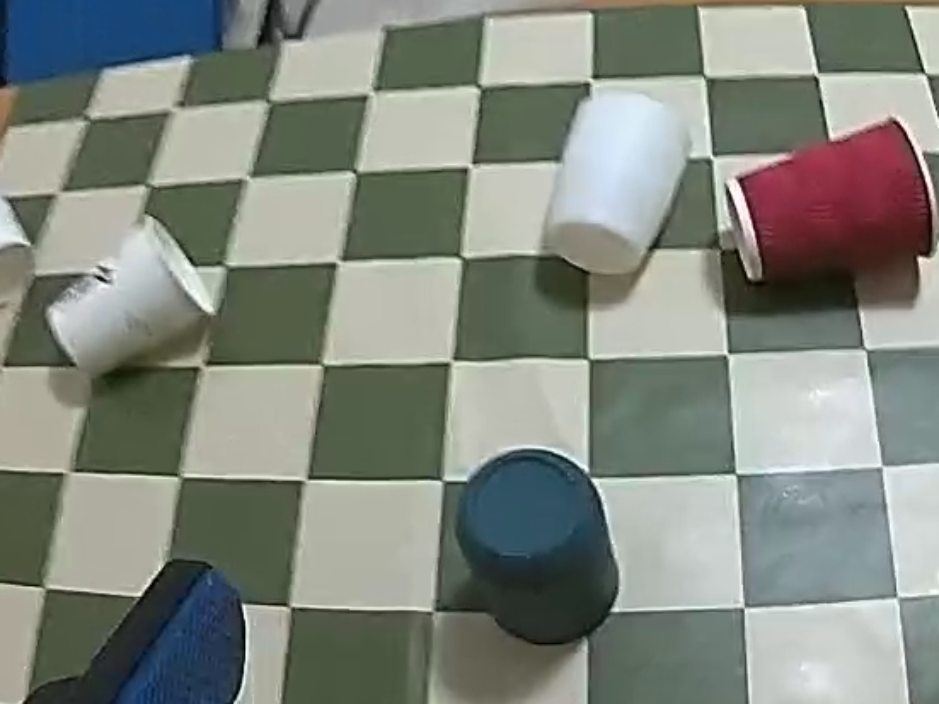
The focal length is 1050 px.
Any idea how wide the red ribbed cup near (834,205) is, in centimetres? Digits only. 8.5
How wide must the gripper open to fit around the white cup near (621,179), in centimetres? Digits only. 7.6
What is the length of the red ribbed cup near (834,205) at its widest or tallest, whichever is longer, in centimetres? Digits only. 12.4
